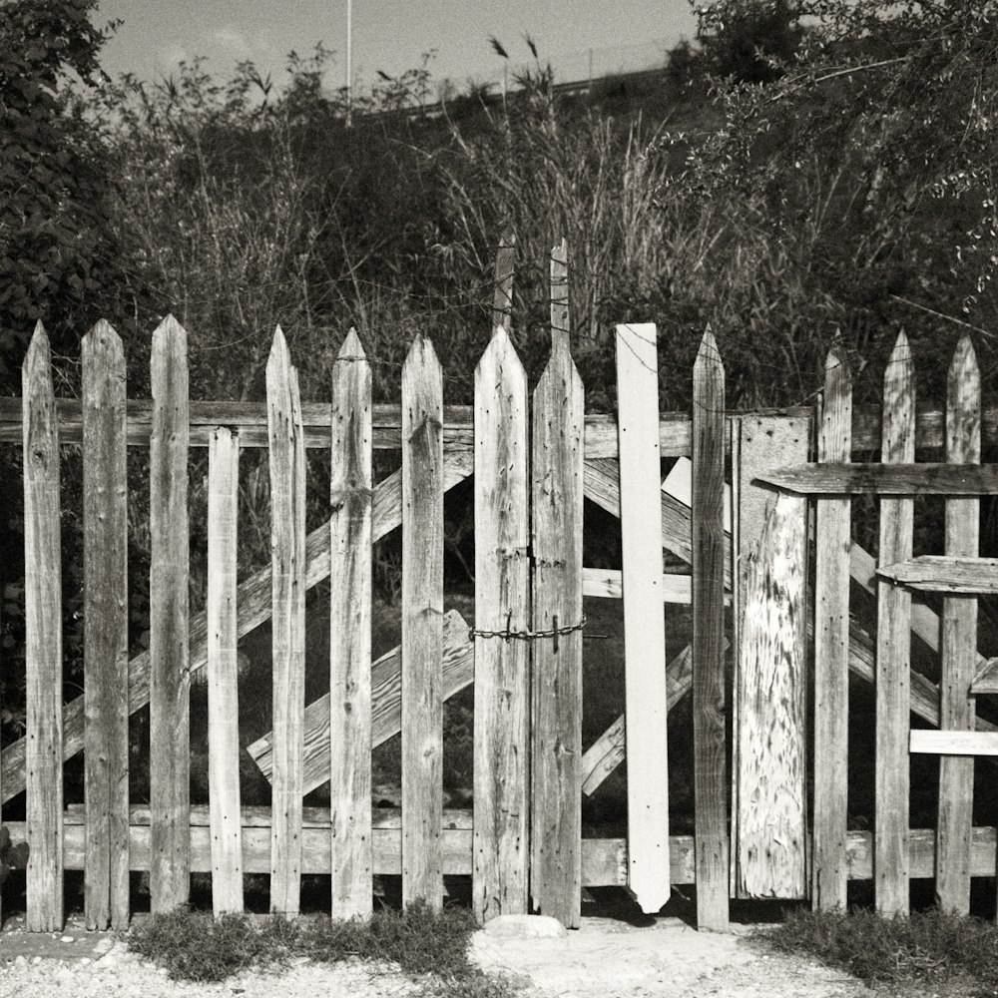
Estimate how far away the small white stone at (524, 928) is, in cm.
373.6
